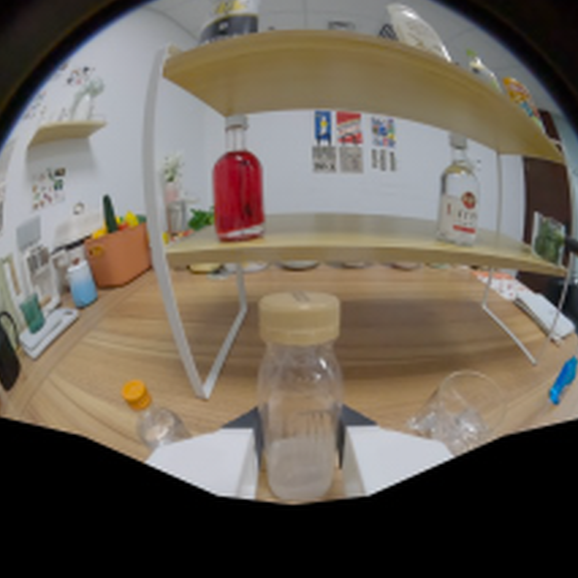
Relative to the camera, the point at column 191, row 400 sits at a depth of 0.221 m.
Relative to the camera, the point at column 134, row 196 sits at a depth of 0.975 m.
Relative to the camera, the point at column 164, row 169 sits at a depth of 1.108 m.
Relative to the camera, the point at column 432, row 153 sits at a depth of 1.552 m.
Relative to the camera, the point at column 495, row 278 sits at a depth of 0.505 m.
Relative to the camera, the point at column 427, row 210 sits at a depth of 1.774 m.
